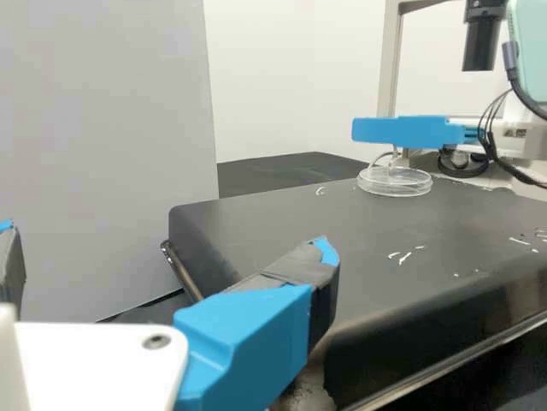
Input: Work out how much farther the dish at 393,180 lies from the camera than point 82,136 does. In inches, please.
Output: 4.4 inches.
Input: For point 429,238 and point 318,179, whose distance to the camera is larger?
Output: Point 318,179.
Input: Work out how far point 228,92 is from the camera's viewpoint. In inches, please.
Output: 47.4 inches.
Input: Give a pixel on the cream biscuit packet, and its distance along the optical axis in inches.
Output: No cream biscuit packet visible.
